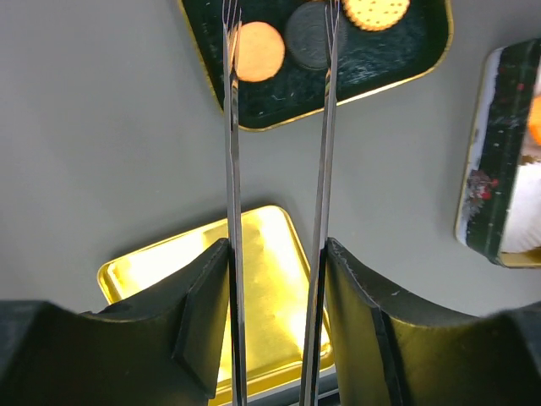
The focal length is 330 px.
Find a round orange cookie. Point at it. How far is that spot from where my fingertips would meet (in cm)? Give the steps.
Where the fingertips would meet: pixel (276, 246), depth ≈ 14.9 cm
Round orange cookie: pixel (262, 48), depth ≈ 24.3 cm
Ahead = object depth - fingertip depth = 24.3 - 14.9 = 9.4 cm
Right of the fingertips ≈ -1.0 cm
Down from the fingertips ≈ -13.3 cm
Distance = sqrt(ahead^2 + right^2 + down^2) = sqrt(9.4^2 + (-1.0)^2 + (-13.3)^2) = 16.3 cm
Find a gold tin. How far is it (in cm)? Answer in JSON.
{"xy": [276, 270], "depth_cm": 30.1}
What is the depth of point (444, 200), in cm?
29.3
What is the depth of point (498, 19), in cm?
25.8
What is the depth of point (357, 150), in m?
0.278
